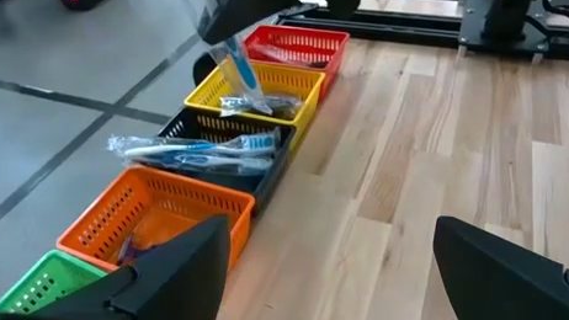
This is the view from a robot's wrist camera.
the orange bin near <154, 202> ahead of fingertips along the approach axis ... 30.9 centimetres.
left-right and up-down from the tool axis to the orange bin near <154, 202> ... Left: 17.1 centimetres, down: 12.9 centimetres.
